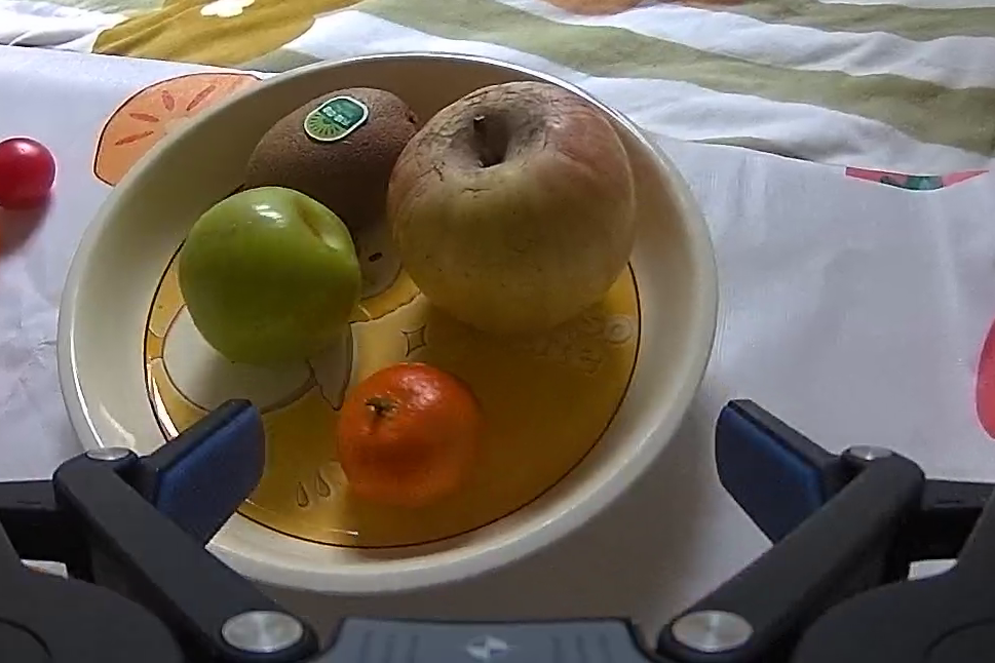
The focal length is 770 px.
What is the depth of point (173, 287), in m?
0.251
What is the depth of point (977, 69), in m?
0.572
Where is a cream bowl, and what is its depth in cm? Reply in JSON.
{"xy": [690, 317], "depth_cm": 20.6}
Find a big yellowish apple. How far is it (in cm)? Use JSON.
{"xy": [510, 204], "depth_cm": 19.4}
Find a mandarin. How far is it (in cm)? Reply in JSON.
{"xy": [408, 435], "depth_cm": 17.6}
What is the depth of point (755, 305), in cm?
24.7
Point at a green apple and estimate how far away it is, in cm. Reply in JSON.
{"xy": [269, 276], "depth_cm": 20.2}
